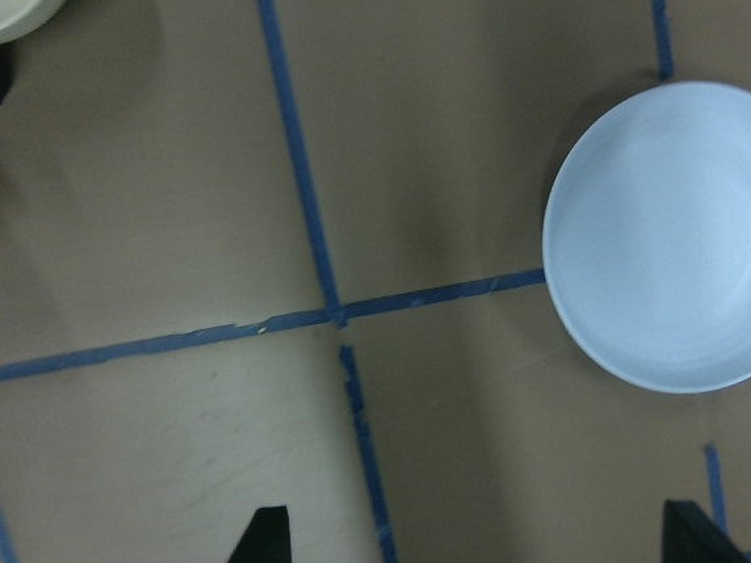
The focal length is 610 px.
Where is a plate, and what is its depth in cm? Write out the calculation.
Position in the image: (689, 229)
Opposite edges: (679, 391), (700, 83)
Apparent size = √((700 - 679)² + (391 - 83)²) = 309 px
Real size ≈ 20.7 cm
Depth = focal length × real size / apparent size = 610 × 20.7 / 309 = 40.9 cm
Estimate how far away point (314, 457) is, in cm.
44.2
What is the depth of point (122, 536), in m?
0.447
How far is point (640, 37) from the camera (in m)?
0.408
